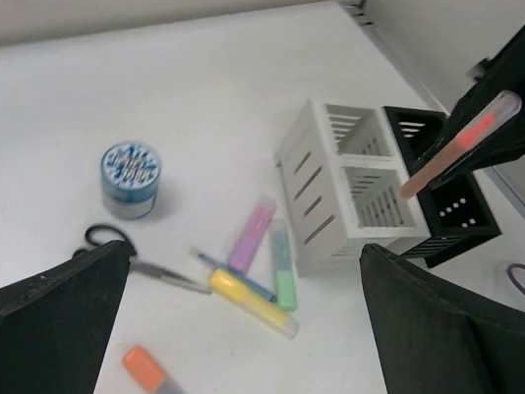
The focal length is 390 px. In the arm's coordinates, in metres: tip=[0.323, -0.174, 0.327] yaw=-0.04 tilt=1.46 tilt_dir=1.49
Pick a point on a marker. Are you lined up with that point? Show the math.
Marker: pixel (141, 365)
Where the gripper would land if lowered vertically: (164, 371)
Gap right in the image ≈ -0.023 m
Gap up in the image ≈ 0.004 m
Image right, in the arm's axes = (cos(yaw), sin(yaw)) = (cos(-0.04), sin(-0.04)) = (0.999, -0.040)
Image up, in the arm's axes = (-sin(yaw), cos(yaw)) = (0.040, 0.999)
Move = gap right × image right + gap up × image up = -0.023 × (0.999, -0.040) + 0.004 × (0.040, 0.999) = (-0.023, 0.005) m
New position = tip + move = (0.323, -0.174) + (-0.023, 0.005) = (0.300, -0.169) m
Length of the move = √((-0.023)² + 0.005²) = 0.024 m
Lined up (within 0.02 m)? 0.024 ≥ 0.02, so no
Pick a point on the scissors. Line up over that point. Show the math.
Scissors: pixel (152, 270)
Where the gripper would land if lowered vertically: (164, 371)
Gap right in the image ≈ -0.026 m
Gap up in the image ≈ 0.108 m
Image right, in the arm's axes = (cos(yaw), sin(yaw)) = (cos(-0.04), sin(-0.04)) = (0.999, -0.040)
Image up, in the arm's axes = (-sin(yaw), cos(yaw)) = (0.040, 0.999)
Move = gap right × image right + gap up × image up = -0.026 × (0.999, -0.040) + 0.108 × (0.040, 0.999) = (-0.022, 0.109) m
New position = tip + move = (0.323, -0.174) + (-0.022, 0.109) = (0.301, -0.065) m
Length of the move = √((-0.022)² + 0.109²) = 0.111 m
Lined up before the move (within 0.02 m)? 0.111 ≥ 0.02, so no
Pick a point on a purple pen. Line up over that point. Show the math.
Purple pen: pixel (242, 255)
Where the gripper would land if lowered vertically: (164, 371)
Gap right in the image ≈ 0.076 m
Gap up in the image ≈ 0.134 m
Image right, in the arm's axes = (cos(yaw), sin(yaw)) = (cos(-0.04), sin(-0.04)) = (0.999, -0.040)
Image up, in the arm's axes = (-sin(yaw), cos(yaw)) = (0.040, 0.999)
Move = gap right × image right + gap up × image up = 0.076 × (0.999, -0.040) + 0.134 × (0.040, 0.999) = (0.081, 0.131) m
New position = tip + move = (0.323, -0.174) + (0.081, 0.131) = (0.404, -0.043) m
Length of the move = √(0.081² + 0.131²) = 0.154 m
Lined up before the move (within 0.02 m)? 0.154 ≥ 0.02, so no
